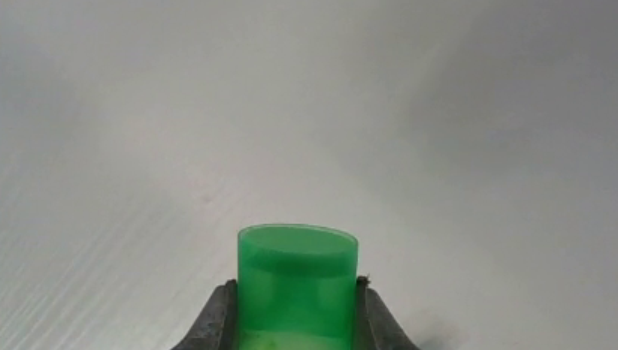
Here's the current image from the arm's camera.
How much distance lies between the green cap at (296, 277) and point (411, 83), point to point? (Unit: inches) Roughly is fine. 3
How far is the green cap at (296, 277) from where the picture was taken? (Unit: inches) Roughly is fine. 5
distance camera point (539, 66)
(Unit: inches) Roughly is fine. 7
